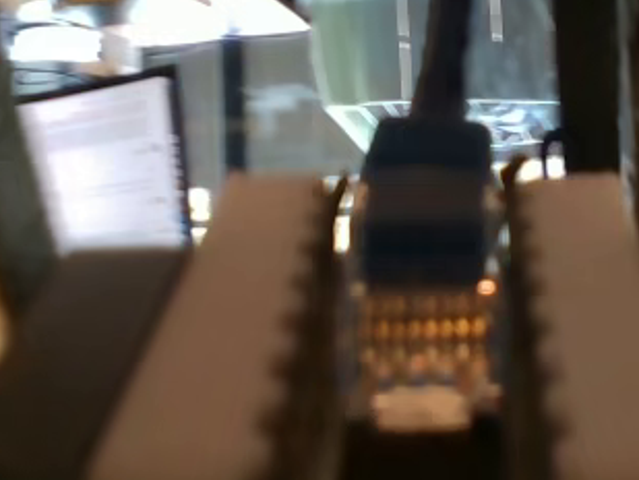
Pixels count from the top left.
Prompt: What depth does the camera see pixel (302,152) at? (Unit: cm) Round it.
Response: I'd estimate 265cm.

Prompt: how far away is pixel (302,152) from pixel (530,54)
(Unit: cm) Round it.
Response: About 86cm apart.

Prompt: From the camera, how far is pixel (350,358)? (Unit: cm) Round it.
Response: Somewhere near 10cm.

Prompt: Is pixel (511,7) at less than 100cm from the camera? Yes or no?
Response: No.

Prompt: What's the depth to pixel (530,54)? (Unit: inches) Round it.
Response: 126in.

